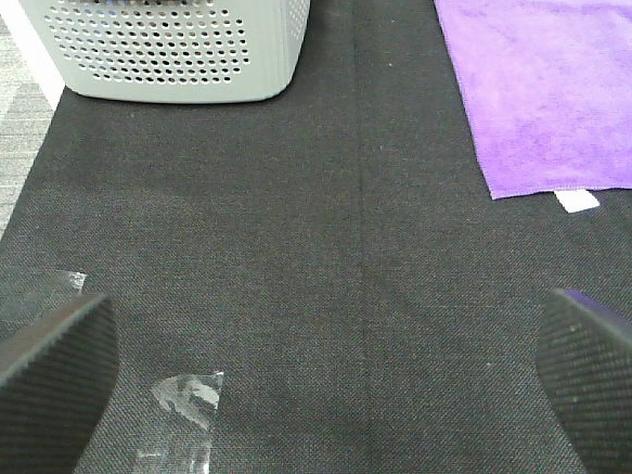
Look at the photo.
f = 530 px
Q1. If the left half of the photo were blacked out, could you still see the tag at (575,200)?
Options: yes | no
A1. yes

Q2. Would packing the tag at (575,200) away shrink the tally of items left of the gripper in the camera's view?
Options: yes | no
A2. no

